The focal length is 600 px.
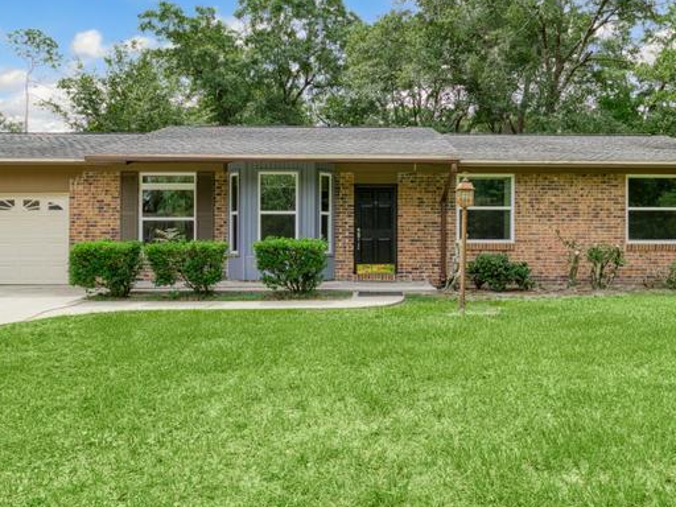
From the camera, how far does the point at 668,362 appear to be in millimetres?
5333

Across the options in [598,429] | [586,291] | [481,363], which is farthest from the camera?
[586,291]

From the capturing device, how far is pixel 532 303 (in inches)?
374

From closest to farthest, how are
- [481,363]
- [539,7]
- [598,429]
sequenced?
[598,429], [481,363], [539,7]

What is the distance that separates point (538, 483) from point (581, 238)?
1046 cm

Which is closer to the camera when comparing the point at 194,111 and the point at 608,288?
the point at 608,288

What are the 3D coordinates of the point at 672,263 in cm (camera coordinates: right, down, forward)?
(701, 20, 1205)

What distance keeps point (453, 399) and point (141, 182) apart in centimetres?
1016

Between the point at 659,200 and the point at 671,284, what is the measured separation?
1975 millimetres

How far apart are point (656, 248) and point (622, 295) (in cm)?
269

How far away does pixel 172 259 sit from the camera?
10.6 metres

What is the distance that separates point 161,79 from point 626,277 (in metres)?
18.8

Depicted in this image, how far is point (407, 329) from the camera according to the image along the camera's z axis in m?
7.14

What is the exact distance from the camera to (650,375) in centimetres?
493

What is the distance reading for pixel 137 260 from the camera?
10684 millimetres

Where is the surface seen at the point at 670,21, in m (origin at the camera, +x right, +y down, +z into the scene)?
(12.47, -8.69, 21.48)

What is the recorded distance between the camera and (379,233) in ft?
41.8

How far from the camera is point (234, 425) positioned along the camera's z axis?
4.09 m

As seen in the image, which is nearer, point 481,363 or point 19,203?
point 481,363

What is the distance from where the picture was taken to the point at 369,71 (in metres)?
21.3

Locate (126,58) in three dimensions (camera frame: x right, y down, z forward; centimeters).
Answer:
(-847, -789, 2444)

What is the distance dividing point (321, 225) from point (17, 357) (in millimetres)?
7106

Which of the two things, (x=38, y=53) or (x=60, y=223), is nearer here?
(x=60, y=223)
